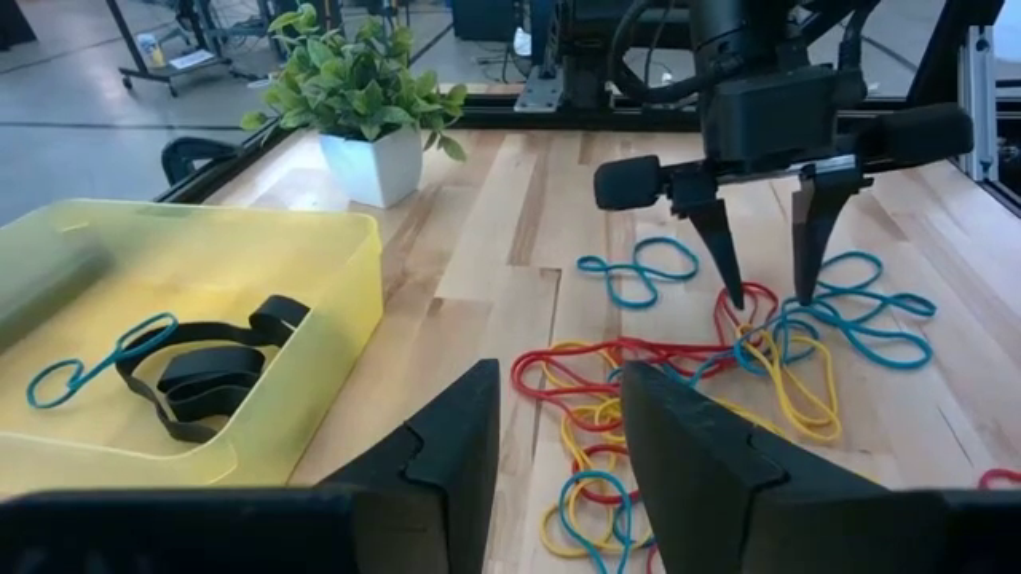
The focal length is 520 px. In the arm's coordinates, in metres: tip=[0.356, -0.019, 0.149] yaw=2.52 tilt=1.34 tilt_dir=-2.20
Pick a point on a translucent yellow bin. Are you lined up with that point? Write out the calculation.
Translucent yellow bin: pixel (107, 262)
Where the gripper would land, going straight down: below the image
Gap right in the image ~ -0.319 m
Gap up in the image ~ 0.257 m
Image right, in the arm's axes = (cos(yaw), sin(yaw)) = (cos(2.52), sin(2.52)) = (-0.813, 0.582)
Image up, in the arm's axes = (-sin(yaw), cos(yaw)) = (-0.582, -0.813)
Move = gap right * image right + gap up * image up = -0.319 * (-0.813, 0.582) + 0.257 * (-0.582, -0.813) = (0.110, -0.395) m
New position = tip + move = (0.356, -0.019) + (0.110, -0.395) = (0.466, -0.414) m
Length of the move = sqrt(0.110**2 + (-0.395)**2) = 0.410 m
Lined up (within 0.02 m)? 0.410 >= 0.02, so no
